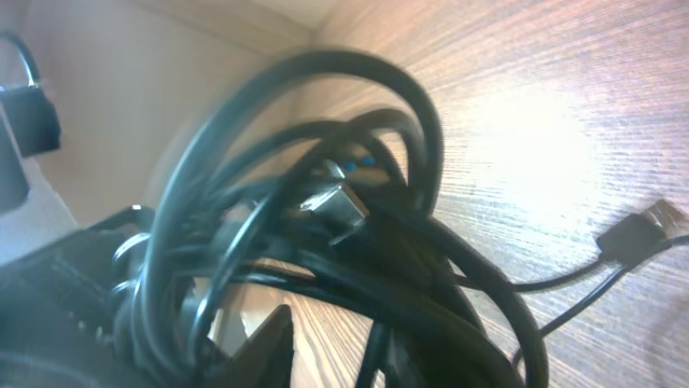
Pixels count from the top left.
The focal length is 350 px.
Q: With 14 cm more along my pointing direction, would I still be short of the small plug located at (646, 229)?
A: Nope.
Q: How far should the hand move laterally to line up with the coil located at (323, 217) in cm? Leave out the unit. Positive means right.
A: -0.4
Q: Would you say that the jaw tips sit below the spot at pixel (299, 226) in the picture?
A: Yep.
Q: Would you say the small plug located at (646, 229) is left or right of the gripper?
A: right
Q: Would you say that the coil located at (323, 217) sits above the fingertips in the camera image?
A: Yep.
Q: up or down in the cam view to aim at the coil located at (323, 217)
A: up
